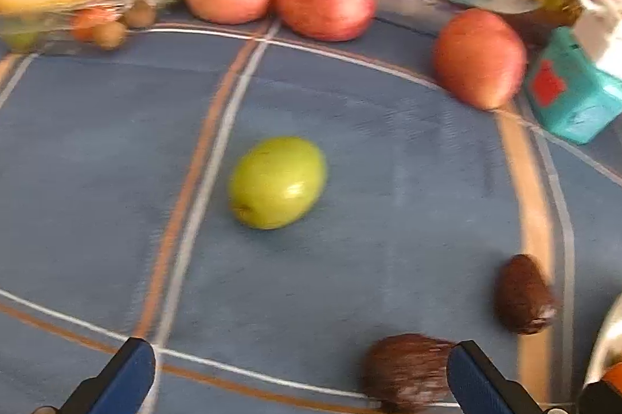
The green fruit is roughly 5 cm across.
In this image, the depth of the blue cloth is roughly 17 cm.
